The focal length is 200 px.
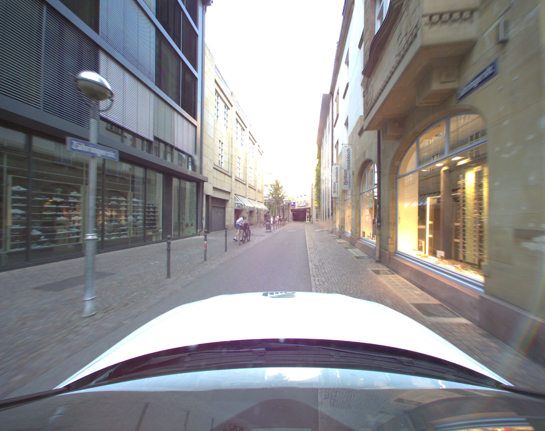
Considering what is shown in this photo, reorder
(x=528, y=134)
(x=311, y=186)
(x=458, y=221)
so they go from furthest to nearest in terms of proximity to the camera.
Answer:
(x=311, y=186) → (x=458, y=221) → (x=528, y=134)

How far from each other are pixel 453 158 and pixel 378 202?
2644 millimetres

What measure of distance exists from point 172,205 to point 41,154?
6145mm

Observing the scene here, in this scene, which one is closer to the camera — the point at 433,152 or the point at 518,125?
the point at 518,125

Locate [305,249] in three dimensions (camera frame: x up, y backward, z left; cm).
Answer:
(-155, -921, -131)

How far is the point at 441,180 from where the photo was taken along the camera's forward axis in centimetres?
432

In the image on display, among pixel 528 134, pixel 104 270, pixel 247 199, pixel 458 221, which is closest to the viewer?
pixel 528 134

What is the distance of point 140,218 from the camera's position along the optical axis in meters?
9.70

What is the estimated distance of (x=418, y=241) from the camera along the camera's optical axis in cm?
612

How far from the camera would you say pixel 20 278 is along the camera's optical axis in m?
4.65

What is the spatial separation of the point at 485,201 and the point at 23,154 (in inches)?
401

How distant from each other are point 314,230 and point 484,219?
18.0 metres

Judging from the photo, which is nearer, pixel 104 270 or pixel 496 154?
pixel 496 154

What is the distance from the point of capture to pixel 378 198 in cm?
639

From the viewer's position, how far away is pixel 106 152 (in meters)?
3.37

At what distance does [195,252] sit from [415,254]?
7.60 meters

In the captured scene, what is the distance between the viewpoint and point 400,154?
17.8 feet

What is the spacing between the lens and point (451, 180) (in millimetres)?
4223

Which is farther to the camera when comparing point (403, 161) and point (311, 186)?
point (311, 186)

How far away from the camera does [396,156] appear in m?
5.49

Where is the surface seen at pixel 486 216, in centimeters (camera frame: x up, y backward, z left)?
(-2, -266, -274)

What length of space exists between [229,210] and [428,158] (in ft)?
57.8

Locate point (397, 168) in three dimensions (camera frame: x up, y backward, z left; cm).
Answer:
(127, -576, -341)
